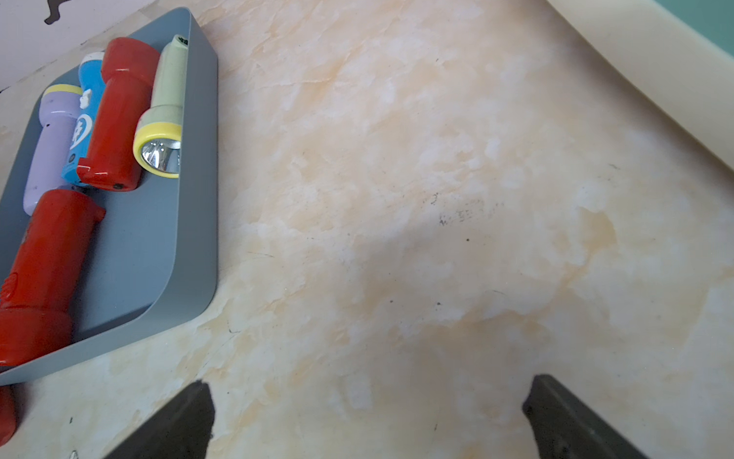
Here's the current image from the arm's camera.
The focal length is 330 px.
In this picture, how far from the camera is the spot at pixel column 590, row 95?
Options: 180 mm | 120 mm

180 mm

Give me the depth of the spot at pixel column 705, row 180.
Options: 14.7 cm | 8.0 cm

14.7 cm

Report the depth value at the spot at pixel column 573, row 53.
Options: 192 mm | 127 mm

192 mm

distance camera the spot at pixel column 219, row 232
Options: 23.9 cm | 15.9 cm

23.9 cm

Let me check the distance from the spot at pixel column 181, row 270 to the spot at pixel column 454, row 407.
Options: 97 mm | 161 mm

161 mm

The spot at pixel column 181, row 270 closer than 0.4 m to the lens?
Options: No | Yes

Yes

